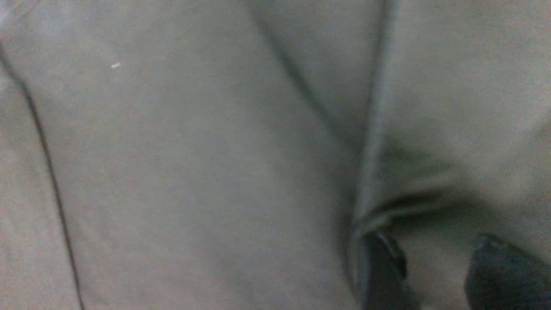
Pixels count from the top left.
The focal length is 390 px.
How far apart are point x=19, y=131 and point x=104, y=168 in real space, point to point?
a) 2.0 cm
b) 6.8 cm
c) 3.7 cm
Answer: b
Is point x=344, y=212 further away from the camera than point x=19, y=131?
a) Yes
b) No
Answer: b
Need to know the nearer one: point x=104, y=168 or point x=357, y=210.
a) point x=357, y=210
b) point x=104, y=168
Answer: a
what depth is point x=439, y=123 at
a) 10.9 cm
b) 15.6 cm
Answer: b
